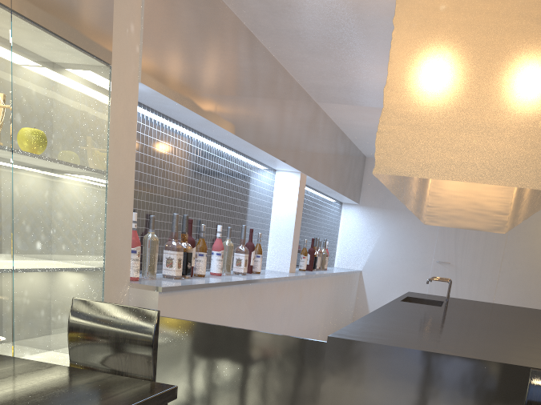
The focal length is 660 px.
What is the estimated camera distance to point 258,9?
2.33 m

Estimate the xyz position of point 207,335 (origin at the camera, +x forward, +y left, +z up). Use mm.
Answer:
(1640, 159, -316)

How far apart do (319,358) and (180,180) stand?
40.0 inches

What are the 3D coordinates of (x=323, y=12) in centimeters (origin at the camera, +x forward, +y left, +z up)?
(228, -16, 52)

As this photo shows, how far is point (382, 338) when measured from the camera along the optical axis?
162cm

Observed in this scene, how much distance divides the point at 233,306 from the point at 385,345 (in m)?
0.93

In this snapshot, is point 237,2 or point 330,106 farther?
point 330,106

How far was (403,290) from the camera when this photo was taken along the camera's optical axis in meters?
5.15

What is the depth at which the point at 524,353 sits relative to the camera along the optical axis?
1.66 meters

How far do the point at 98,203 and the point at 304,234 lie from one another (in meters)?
2.69

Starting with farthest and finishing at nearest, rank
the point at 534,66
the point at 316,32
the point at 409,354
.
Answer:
the point at 316,32
the point at 534,66
the point at 409,354

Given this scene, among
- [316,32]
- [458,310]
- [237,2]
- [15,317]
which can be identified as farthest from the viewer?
[458,310]

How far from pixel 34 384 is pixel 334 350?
2.50 feet

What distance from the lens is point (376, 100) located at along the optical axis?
3.36m

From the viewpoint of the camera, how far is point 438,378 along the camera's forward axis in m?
1.48

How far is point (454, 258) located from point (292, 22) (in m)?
3.10

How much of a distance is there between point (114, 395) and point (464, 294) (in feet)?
14.5

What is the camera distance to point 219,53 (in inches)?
90.5

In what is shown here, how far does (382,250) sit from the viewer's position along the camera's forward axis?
522 cm

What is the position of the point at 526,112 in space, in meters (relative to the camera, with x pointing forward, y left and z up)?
(1.60, -0.56, 0.18)

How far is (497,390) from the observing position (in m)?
1.44

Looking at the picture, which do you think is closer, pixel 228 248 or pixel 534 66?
pixel 534 66

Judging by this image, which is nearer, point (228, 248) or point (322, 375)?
point (322, 375)
